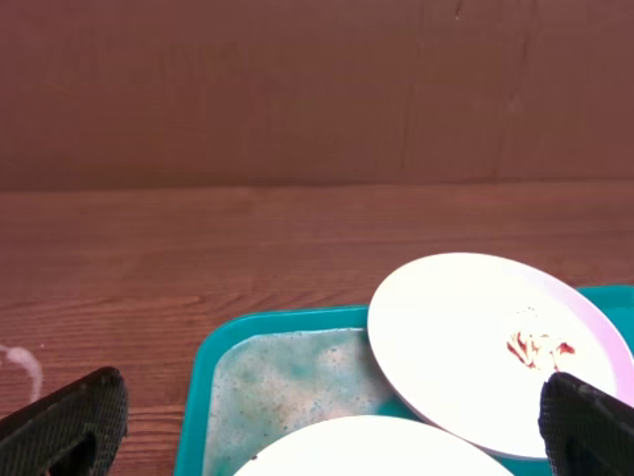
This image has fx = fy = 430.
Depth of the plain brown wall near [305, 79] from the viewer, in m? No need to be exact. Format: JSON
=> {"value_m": 0.55}
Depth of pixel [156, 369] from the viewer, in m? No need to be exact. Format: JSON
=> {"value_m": 0.33}
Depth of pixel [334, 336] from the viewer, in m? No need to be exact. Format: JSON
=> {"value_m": 0.34}
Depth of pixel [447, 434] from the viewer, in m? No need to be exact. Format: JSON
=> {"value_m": 0.22}
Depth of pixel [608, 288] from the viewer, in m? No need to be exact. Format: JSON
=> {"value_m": 0.37}
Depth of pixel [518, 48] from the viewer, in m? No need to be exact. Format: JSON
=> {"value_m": 0.54}
